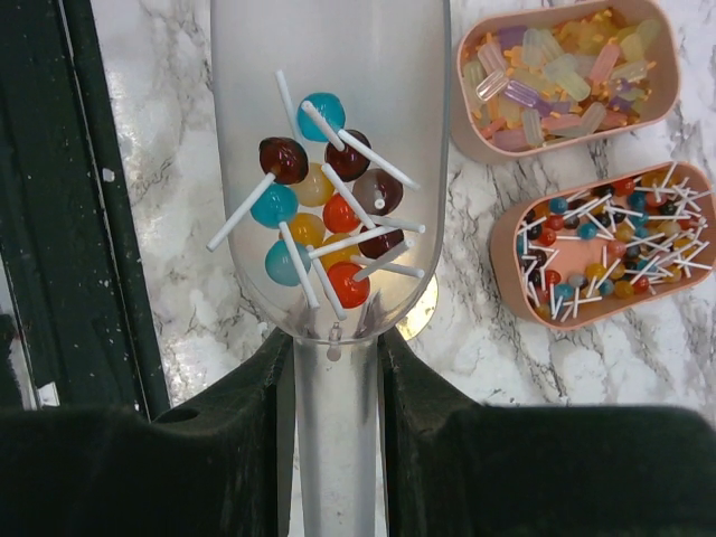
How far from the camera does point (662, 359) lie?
40.1 centimetres

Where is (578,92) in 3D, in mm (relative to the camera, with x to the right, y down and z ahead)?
(171, -141, 342)

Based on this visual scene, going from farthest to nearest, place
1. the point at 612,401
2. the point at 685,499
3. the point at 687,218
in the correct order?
1. the point at 612,401
2. the point at 687,218
3. the point at 685,499

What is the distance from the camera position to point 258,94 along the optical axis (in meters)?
0.116

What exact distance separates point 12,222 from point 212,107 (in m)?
0.150

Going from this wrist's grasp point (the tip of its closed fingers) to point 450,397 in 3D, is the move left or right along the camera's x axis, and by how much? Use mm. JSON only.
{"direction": "right", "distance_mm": 22}

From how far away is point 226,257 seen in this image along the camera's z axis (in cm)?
31.4

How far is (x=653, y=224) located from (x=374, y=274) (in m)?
0.350

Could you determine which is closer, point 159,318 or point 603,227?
point 159,318

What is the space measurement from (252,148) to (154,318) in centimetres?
22.7

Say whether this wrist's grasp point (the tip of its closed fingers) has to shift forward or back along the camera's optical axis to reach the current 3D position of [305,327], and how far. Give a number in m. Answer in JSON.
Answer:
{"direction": "back", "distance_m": 0.022}

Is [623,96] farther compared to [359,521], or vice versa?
[623,96]

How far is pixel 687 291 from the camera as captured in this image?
15.94 inches

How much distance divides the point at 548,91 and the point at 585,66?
0.154 feet

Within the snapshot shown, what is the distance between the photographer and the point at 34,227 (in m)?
0.287

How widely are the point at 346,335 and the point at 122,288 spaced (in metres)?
0.238

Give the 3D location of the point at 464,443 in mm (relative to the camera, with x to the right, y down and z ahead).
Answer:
(9, 15, 37)

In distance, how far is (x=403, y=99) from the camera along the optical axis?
11.7 cm

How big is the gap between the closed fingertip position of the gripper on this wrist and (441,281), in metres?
0.214

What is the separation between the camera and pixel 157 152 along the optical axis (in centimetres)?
30.3

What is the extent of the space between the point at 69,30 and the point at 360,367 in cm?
31.7

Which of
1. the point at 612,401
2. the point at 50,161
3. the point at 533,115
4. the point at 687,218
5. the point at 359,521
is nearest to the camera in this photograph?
the point at 359,521

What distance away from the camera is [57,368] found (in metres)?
0.292

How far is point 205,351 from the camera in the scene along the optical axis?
313mm

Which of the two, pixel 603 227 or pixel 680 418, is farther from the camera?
pixel 603 227

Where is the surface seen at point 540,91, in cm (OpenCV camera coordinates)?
(13.8, -13.8, 33.4)

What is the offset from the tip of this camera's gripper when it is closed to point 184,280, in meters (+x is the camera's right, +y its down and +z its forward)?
(-0.119, -0.013, 0.159)
